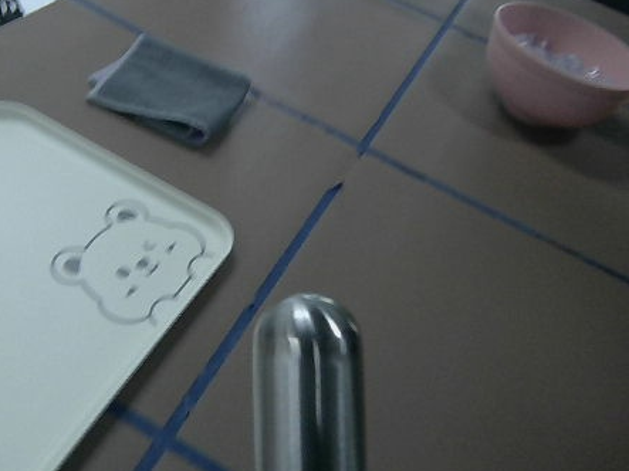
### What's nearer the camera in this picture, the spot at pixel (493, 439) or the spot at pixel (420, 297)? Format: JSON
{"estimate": "spot at pixel (493, 439)"}

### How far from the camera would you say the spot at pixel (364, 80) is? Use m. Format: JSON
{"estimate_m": 0.833}

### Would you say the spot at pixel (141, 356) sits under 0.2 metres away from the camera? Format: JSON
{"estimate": false}

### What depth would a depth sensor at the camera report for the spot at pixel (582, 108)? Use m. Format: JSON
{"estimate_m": 0.796}

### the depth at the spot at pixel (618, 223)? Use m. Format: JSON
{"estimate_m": 0.765}

